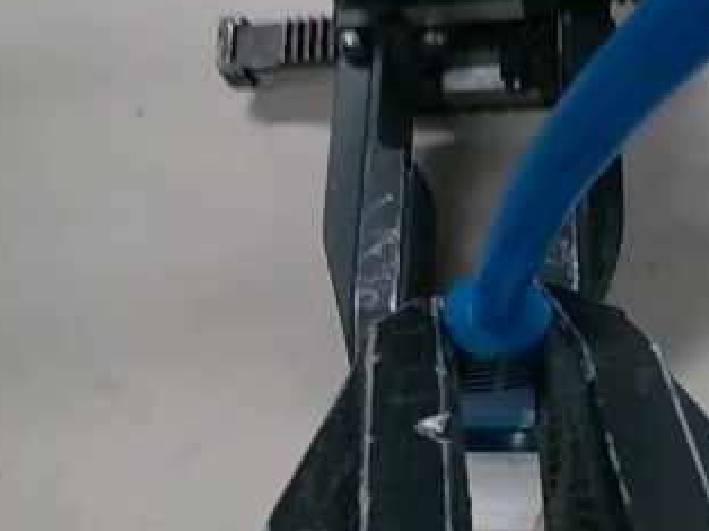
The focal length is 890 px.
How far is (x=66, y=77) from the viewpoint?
0.18 meters

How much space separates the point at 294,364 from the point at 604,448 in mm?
83

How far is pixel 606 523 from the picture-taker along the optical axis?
0.06 m

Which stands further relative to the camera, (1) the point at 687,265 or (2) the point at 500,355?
(1) the point at 687,265

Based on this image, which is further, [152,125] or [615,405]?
[152,125]

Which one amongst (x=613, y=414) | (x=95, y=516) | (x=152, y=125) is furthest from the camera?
(x=152, y=125)

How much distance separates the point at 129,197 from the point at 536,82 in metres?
0.08

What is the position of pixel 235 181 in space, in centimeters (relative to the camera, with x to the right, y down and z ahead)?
(-2.2, -1.5, 16.5)

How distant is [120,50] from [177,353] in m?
0.07

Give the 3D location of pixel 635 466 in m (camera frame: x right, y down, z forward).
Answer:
(0.021, 0.015, 0.065)

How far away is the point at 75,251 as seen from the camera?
15.9 cm

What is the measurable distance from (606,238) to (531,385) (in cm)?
4.5

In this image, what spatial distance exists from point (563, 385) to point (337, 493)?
2.4cm

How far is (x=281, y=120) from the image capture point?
172mm

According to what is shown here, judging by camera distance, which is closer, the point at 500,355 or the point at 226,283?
the point at 500,355

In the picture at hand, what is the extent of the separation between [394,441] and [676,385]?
24mm

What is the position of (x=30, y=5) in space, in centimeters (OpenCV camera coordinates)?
(-7.0, -5.6, 19.4)

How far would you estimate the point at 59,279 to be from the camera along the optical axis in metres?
0.16

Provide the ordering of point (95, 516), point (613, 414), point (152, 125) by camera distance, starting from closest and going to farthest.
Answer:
point (613, 414), point (95, 516), point (152, 125)

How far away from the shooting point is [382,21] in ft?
0.46

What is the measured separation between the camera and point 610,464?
0.215 ft

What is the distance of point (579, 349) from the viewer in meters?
0.08

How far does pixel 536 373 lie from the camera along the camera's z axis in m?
0.09
